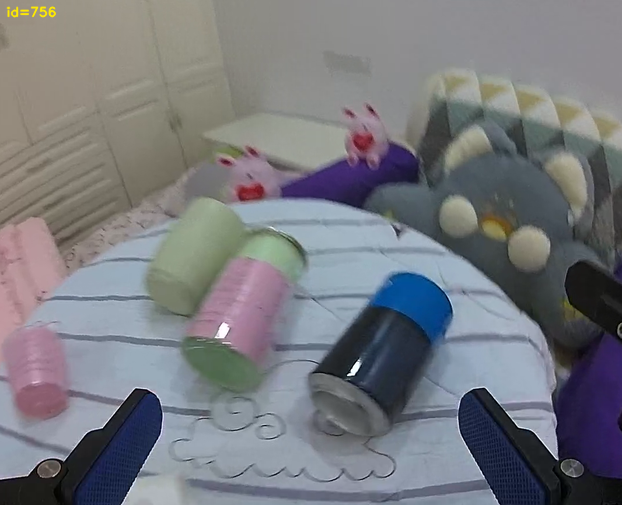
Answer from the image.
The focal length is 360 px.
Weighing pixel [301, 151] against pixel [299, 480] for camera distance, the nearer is pixel [299, 480].
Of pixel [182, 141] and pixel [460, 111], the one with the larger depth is pixel [182, 141].
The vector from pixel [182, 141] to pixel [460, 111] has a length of 158cm.
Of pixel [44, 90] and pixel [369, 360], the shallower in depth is pixel [369, 360].
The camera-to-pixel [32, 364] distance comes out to 23cm.
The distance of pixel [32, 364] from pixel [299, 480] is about 25cm.
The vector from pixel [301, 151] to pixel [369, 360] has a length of 119cm.
